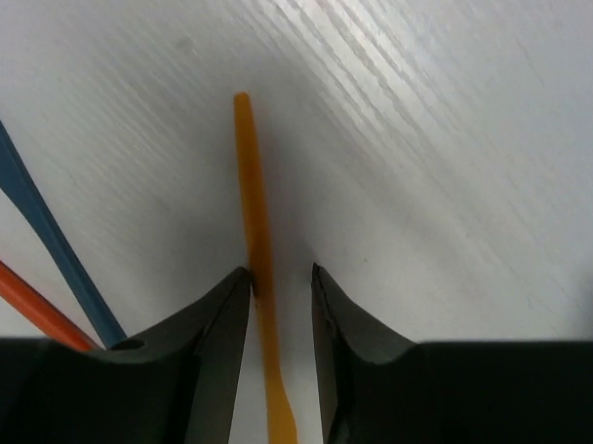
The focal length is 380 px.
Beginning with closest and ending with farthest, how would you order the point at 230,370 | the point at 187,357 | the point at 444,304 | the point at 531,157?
the point at 187,357, the point at 230,370, the point at 531,157, the point at 444,304

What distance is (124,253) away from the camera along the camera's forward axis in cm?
14.4

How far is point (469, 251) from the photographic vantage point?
15.0 cm

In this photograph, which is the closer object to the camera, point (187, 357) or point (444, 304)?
point (187, 357)

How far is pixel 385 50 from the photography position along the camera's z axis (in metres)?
0.12

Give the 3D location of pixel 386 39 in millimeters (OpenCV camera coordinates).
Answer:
(28, -58, 121)

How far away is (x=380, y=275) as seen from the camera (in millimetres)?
152

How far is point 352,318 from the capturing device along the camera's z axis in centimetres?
9.1

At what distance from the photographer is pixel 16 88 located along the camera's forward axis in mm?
122

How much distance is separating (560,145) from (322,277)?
0.10 metres

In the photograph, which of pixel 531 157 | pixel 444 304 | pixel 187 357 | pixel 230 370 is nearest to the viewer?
pixel 187 357

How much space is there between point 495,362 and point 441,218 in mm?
119

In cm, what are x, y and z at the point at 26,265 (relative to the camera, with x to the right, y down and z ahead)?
(-10.4, 1.7, 14.5)

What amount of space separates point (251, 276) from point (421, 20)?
0.10m

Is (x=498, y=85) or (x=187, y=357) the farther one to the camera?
(x=498, y=85)

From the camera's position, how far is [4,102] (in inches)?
4.87

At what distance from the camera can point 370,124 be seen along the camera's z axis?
13.1 centimetres

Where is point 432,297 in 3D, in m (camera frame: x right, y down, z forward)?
(0.056, 0.031, 0.157)

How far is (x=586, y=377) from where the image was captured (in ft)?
0.10

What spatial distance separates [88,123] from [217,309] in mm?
80

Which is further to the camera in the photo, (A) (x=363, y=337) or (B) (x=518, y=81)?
(B) (x=518, y=81)

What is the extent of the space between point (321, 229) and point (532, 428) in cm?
11.6
